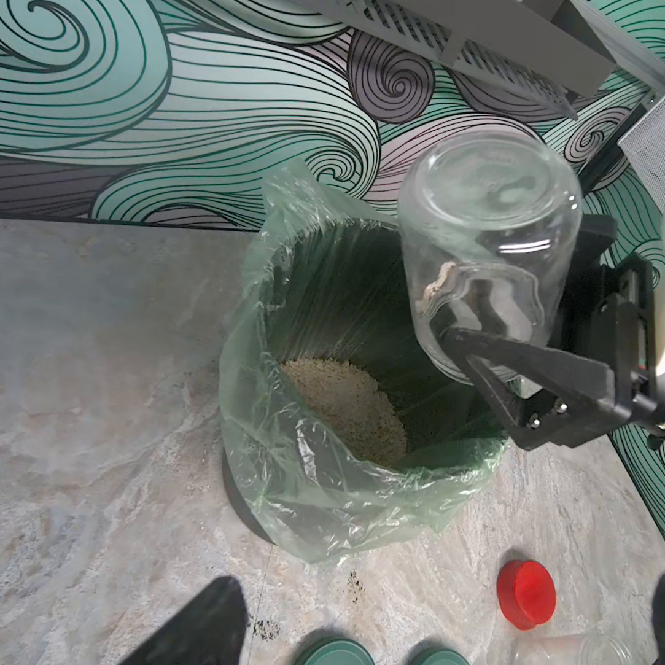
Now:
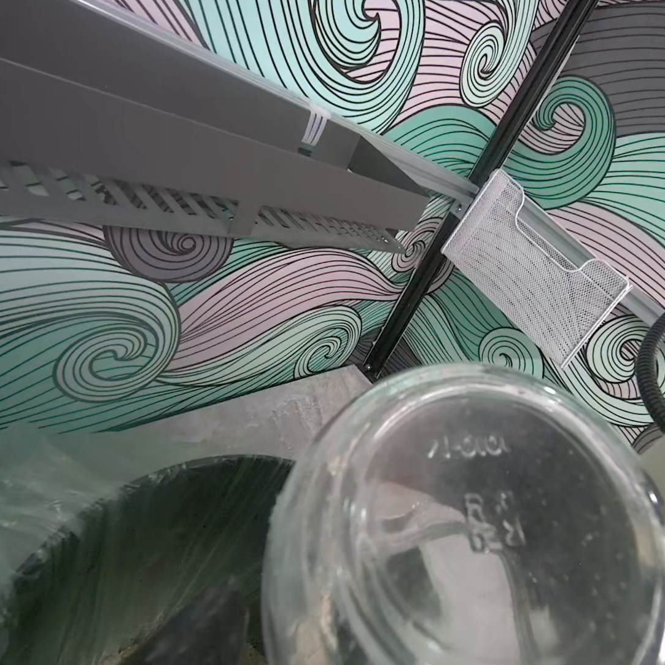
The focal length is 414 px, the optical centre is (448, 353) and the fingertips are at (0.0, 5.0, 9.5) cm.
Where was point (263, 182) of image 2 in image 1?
[475, 18]
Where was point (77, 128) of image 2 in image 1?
out of view
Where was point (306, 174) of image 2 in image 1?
[513, 18]
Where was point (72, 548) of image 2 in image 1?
[317, 241]
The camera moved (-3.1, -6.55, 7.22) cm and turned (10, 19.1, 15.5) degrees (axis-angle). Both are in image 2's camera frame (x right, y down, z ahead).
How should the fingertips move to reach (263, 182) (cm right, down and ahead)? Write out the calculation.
Match in image 1: (475, 18)
Lens distortion: small, but non-square pixels can throw off triangulation
Estimated depth ≈ 25.7 cm
Right of the camera ≈ -11.5 cm
Down from the camera ≈ -9.9 cm
Offset = (right, down, depth) − fingertips = (-11.5, -9.9, 25.7) − (0.0, 5.0, 9.5) = (-11.5, -14.9, 16.2) cm
Is that point where the fingertips would close? no
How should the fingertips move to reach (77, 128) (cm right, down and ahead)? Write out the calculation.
Match in image 1: out of view, so can't triangulate
Estimated depth ≈ 17.5 cm
Right of the camera ≈ -15.7 cm
Down from the camera ≈ -9.0 cm
Offset = (right, down, depth) − fingertips = (-15.7, -9.0, 17.5) − (0.0, 5.0, 9.5) = (-15.7, -14.0, 8.0) cm
Is that point where the fingertips would close? no
